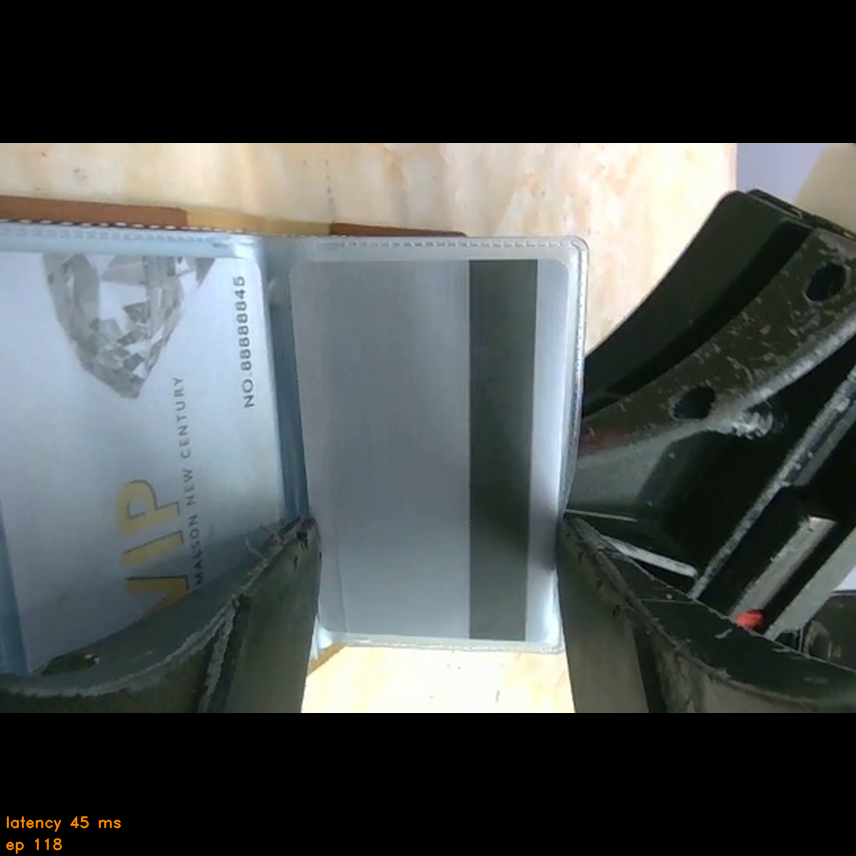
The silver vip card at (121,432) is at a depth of 4 in.
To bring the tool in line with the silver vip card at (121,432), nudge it left.
